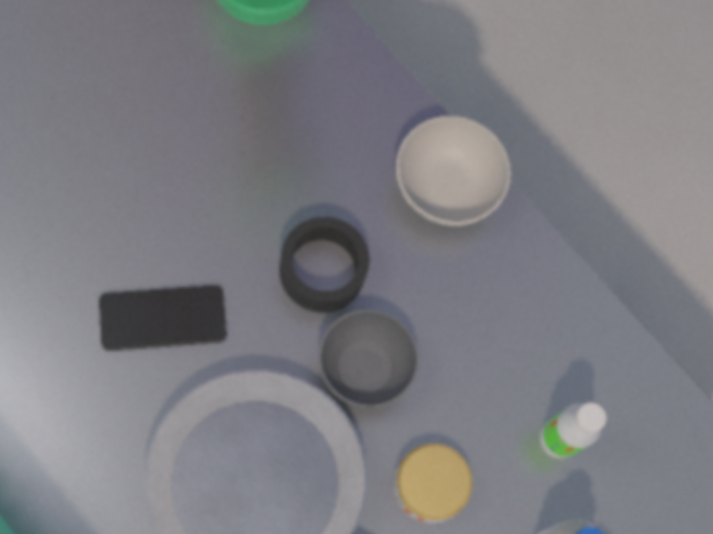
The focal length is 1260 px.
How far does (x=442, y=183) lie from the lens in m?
1.517

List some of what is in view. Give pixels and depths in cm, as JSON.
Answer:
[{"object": "bottle", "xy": [572, 430], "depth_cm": 133.8}, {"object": "can", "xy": [433, 483], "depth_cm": 137.6}]

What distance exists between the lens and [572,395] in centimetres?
145.8

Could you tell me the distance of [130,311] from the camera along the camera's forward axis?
1.427 m

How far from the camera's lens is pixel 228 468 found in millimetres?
1389

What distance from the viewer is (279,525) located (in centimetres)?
137.6

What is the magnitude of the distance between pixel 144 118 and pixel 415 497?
0.551 m

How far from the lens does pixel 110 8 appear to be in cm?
154.6

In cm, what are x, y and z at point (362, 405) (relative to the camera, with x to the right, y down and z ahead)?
(0.6, 15.3, 138.1)

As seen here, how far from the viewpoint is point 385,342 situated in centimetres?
144.3

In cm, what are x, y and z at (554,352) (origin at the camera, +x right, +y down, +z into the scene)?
(23.2, 10.0, 147.2)

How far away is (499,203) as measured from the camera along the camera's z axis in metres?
1.466
